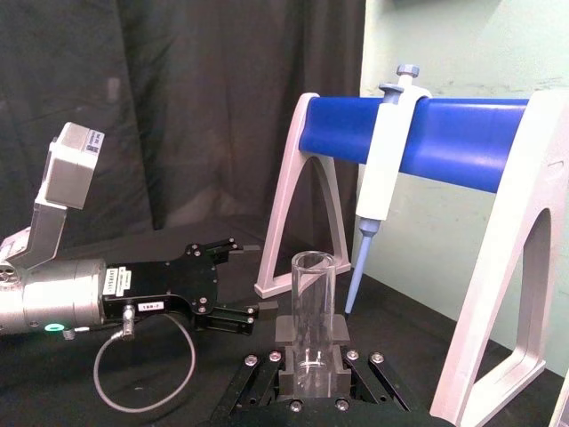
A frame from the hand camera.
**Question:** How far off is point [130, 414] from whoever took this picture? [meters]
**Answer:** 0.31m.

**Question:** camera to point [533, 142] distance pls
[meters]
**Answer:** 0.23m.

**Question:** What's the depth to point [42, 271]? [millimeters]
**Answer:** 277mm.

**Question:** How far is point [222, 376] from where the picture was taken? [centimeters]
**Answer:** 36cm.

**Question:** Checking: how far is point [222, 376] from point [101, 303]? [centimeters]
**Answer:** 15cm.

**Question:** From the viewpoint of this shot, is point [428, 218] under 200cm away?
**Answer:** Yes.

